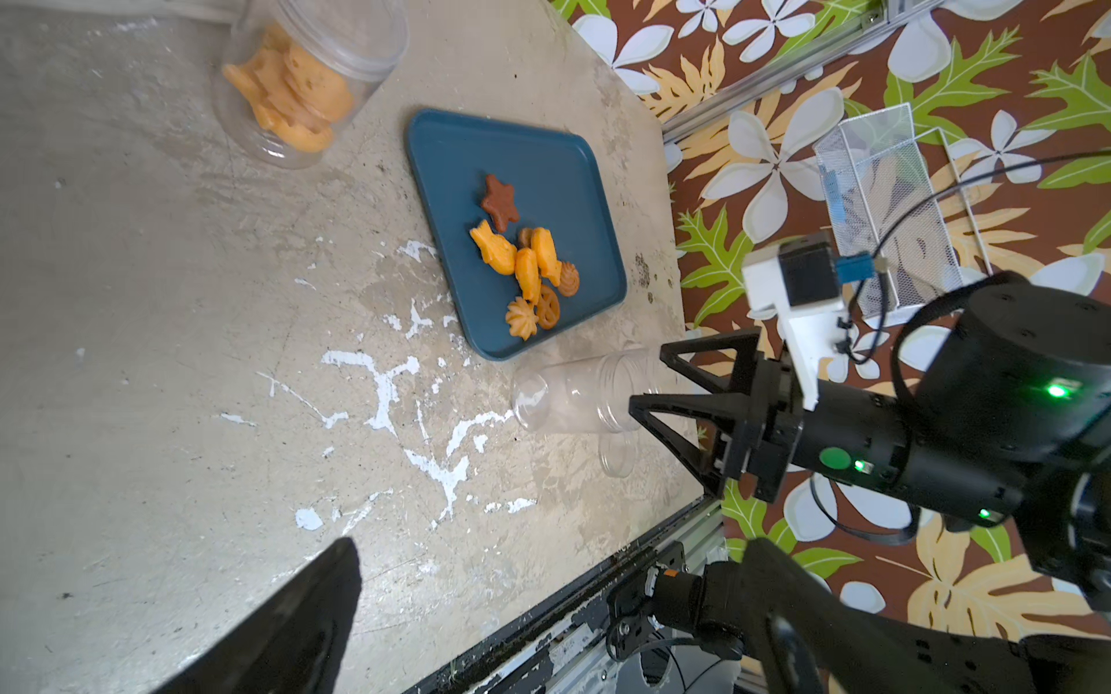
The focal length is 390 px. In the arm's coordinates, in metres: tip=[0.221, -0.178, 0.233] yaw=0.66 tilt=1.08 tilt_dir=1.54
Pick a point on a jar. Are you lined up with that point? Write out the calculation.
Jar: at (333, 34)
Spot straight below the gripper: (271, 504)
Gap right in the image ≈ -0.043 m, ignoring height (the point only appears right of the landing spot because of the viewpoint)
Gap up in the image ≈ 0.199 m
Image right, in the arm's axes = (cos(yaw), sin(yaw)) = (cos(0.66), sin(0.66)) = (0.790, 0.613)
Image up, in the arm's axes = (-sin(yaw), cos(yaw)) = (-0.613, 0.790)
Move = gap right · image right + gap up · image up = -0.043 · (0.790, 0.613) + 0.199 · (-0.613, 0.790) = (-0.156, 0.131) m
Goal = tip + move = (0.221, -0.178) + (-0.156, 0.131) = (0.065, -0.047) m
Distance to move = √((-0.156)² + 0.131²) = 0.204 m
Lined up (within 0.02 m)? 0.204 ≥ 0.02, so no
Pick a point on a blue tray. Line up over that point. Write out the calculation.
Blue tray: at (460, 148)
Spot straight below the gripper: (271, 504)
Gap right in the image ≈ 0.102 m
Gap up in the image ≈ 0.297 m
Image right, in the arm's axes = (cos(yaw), sin(yaw)) = (cos(0.66), sin(0.66)) = (0.790, 0.613)
Image up, in the arm's axes = (-sin(yaw), cos(yaw)) = (-0.613, 0.790)
Move = gap right · image right + gap up · image up = 0.102 · (0.790, 0.613) + 0.297 · (-0.613, 0.790) = (-0.101, 0.297) m
Goal = tip + move = (0.221, -0.178) + (-0.101, 0.297) = (0.120, 0.119) m
Distance to move = √((-0.101)² + 0.297²) = 0.314 m
Lined up to begin with (within 0.02 m)? 0.314 ≥ 0.02, so no
